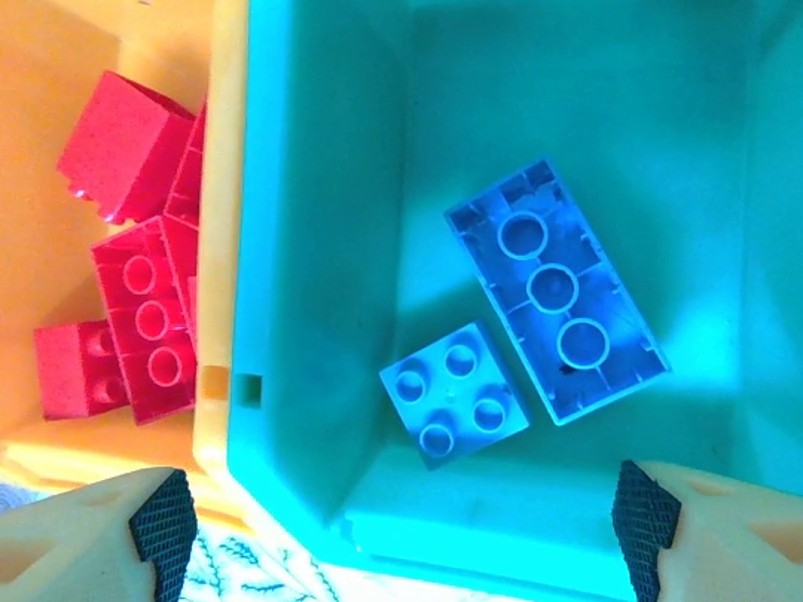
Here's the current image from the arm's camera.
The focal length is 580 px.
[request] To crop away whatever lies beyond the studded blue brick at x=579, y=333, on the side opposite the red studded plastic brick at x=119, y=159, which edge of the image would you trim, right or left?
1) right 2) left
[reply] 1) right
[request] If we cropped this photo down to only its right half, would the red studded plastic brick at x=119, y=159 still be in it?
1) no 2) yes
[reply] 1) no
[request] Is the right half of the image free of the studded blue brick at x=579, y=333?
1) no 2) yes
[reply] 1) no
[request] Which of the studded blue brick at x=579, y=333 or the red studded plastic brick at x=119, y=159 survives longer if the picture is cropped downward from its top?
1) the studded blue brick 2) the red studded plastic brick
[reply] 1) the studded blue brick
